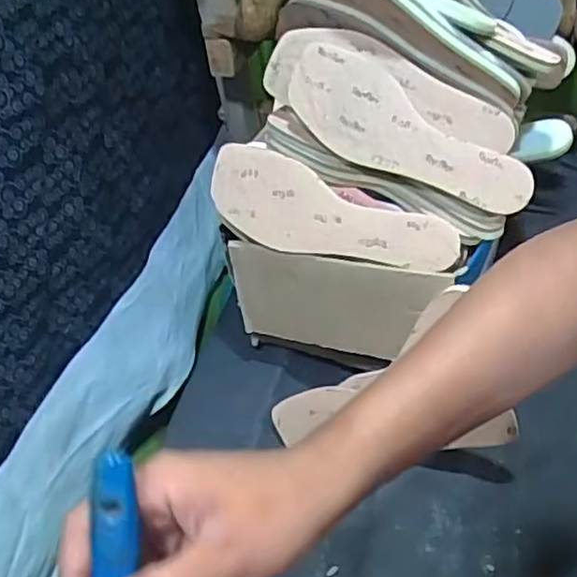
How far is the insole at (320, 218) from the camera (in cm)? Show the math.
Edges: (212, 170), (451, 267)
Physical size ≈ 24.8 cm
Size in the image = √((451 - 212)² + (267 - 170)²) = 258 px
Focal length ≈ 650 px
Depth = focal length · physical size / size in the image = 650 · 24.8 / 258 = 62.5 cm
